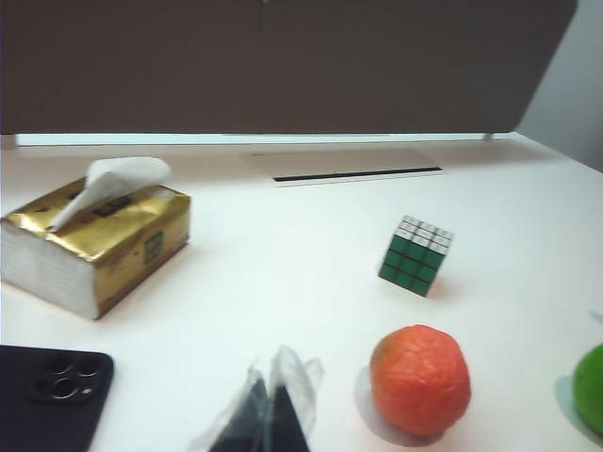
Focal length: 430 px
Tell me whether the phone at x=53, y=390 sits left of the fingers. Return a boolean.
True
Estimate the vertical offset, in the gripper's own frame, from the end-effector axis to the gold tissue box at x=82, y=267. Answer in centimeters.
10.1 centimeters down
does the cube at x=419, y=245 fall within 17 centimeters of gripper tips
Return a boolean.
False
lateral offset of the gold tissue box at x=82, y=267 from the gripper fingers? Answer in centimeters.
16.0 centimeters to the left
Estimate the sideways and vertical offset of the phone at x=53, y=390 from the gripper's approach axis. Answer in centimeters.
15.4 centimeters to the left and 14.3 centimeters down
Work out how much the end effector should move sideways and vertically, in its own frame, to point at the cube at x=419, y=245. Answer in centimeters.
12.0 centimeters to the right and 15.1 centimeters down
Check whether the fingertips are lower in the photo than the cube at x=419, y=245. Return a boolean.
True
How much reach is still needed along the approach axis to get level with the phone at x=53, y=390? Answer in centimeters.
12.2 centimeters
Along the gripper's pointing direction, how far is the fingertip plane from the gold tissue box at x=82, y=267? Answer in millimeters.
196 millimeters
